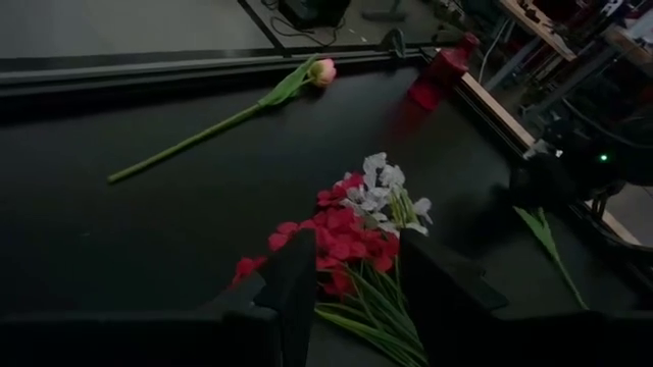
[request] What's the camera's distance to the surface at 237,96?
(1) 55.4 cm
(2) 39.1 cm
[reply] 2
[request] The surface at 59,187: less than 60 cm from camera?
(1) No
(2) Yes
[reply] 2
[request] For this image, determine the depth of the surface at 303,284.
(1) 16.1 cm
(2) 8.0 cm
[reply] 2
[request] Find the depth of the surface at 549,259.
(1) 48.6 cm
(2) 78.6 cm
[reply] 1
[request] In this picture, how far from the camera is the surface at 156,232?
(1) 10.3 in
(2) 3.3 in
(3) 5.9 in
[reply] 1
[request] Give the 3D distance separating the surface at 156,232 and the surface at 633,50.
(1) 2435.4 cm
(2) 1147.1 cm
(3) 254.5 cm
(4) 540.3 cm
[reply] 3
